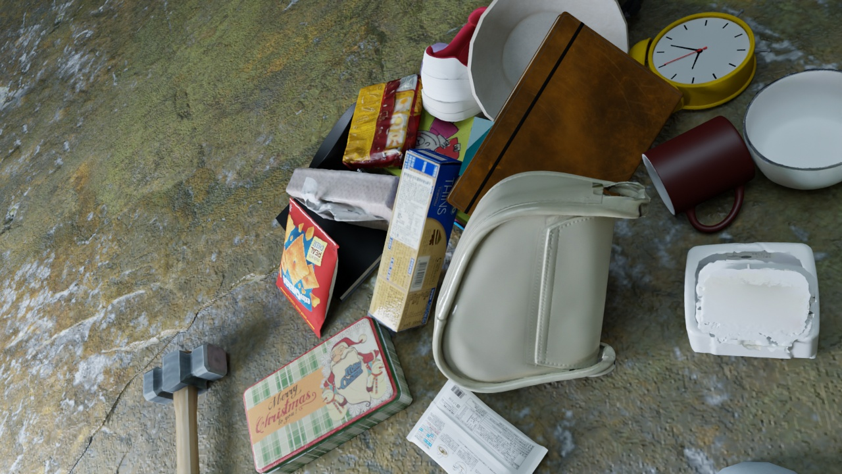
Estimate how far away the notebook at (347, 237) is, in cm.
86.7
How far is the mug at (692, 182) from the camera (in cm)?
62.0
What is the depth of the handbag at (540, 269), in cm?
59.6
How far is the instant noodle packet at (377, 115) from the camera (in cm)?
78.0
